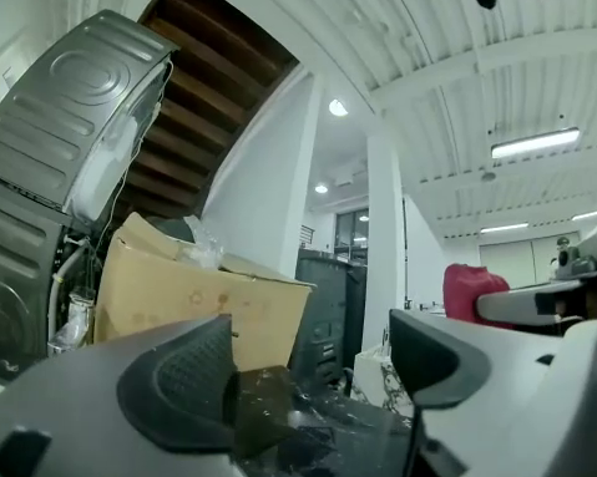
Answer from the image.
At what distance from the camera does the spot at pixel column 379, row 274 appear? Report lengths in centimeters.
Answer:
133 cm
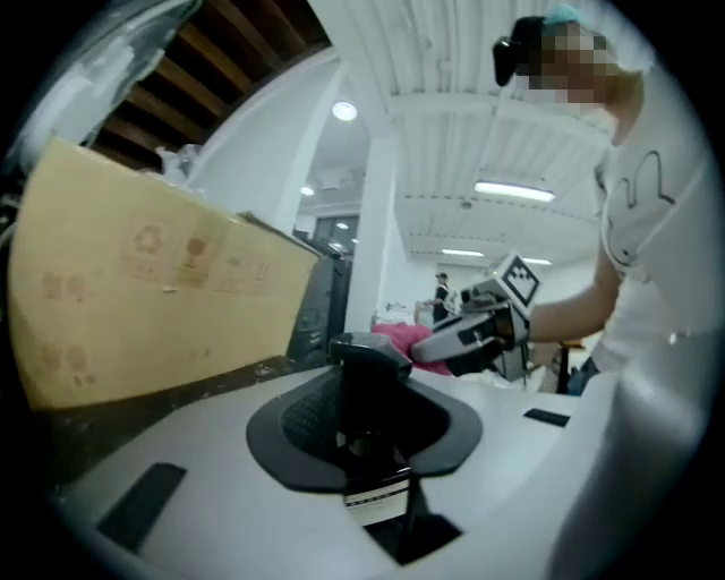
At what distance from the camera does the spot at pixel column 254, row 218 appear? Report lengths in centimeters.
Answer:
23 cm
